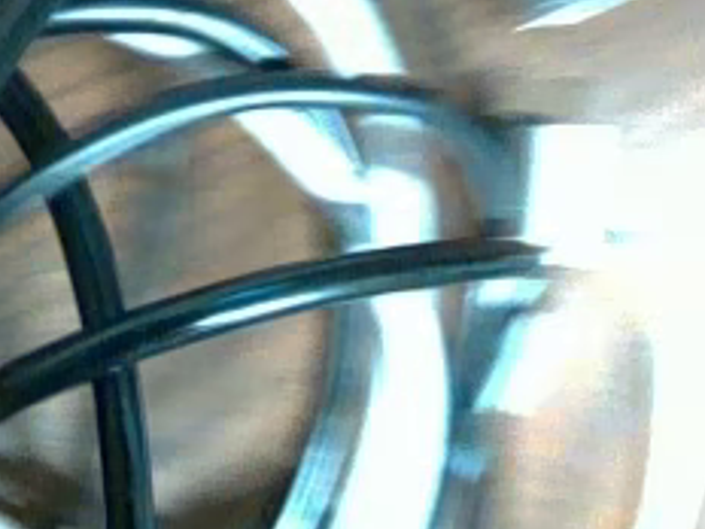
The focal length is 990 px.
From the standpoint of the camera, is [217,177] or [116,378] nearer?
[116,378]

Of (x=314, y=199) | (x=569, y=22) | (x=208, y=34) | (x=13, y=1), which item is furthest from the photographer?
(x=569, y=22)

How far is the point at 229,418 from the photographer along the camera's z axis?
14.6 cm

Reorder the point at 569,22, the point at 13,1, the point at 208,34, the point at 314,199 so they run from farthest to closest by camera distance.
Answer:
the point at 569,22 → the point at 314,199 → the point at 208,34 → the point at 13,1

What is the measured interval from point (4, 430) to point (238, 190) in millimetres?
49

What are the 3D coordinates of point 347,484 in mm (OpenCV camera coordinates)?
(-1, 36, 164)

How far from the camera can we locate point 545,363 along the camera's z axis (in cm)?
19.8

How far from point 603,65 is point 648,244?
0.129 feet

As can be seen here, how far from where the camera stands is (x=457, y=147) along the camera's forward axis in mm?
168

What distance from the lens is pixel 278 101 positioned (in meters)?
0.136

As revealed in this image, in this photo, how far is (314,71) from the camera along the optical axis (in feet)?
0.468

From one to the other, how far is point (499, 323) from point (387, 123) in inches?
1.72

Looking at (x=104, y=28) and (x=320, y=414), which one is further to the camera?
(x=320, y=414)

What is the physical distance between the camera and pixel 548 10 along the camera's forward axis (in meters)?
0.188

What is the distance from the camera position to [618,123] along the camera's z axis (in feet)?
0.679

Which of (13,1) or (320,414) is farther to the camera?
(320,414)

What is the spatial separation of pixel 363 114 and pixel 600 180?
0.068 m

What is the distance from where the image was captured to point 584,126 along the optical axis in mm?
197

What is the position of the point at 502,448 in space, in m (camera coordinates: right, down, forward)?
(0.027, 0.034, 0.193)

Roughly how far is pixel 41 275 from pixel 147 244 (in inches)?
0.66

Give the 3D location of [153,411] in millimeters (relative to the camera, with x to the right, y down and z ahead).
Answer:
(-28, 21, 136)

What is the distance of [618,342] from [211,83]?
11.8 cm

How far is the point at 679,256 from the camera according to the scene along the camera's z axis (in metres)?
0.227
